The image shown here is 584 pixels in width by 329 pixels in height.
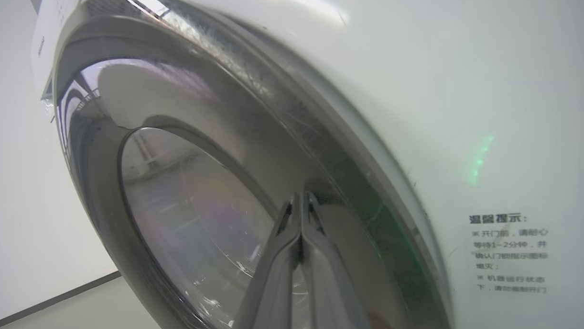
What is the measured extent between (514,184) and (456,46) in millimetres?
61

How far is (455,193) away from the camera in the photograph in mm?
108

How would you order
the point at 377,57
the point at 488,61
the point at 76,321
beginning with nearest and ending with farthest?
the point at 488,61, the point at 377,57, the point at 76,321

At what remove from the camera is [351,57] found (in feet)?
0.362

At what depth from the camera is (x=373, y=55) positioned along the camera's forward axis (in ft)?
0.343

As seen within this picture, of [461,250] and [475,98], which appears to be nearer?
[475,98]

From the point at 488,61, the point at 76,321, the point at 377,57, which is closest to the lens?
the point at 488,61

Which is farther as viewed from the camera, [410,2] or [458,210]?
[458,210]

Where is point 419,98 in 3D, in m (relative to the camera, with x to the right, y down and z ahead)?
(0.055, -0.029, 0.101)

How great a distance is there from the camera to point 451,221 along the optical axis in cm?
11.5

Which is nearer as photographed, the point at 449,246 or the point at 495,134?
the point at 495,134

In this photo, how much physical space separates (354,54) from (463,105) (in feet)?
0.168

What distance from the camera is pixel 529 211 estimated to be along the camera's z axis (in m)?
0.093

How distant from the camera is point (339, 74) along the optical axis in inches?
4.67

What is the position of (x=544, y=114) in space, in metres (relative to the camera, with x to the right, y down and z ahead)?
(0.091, -0.018, 0.080)

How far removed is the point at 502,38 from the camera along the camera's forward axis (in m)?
0.078

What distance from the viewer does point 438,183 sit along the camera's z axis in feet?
0.370

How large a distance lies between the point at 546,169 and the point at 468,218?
3.6cm

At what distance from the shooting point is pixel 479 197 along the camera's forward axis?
0.102 m

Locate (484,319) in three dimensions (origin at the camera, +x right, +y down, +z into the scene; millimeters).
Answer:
(106, 85, 124)

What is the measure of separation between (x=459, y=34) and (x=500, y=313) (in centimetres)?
13.8

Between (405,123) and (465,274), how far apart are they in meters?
0.088
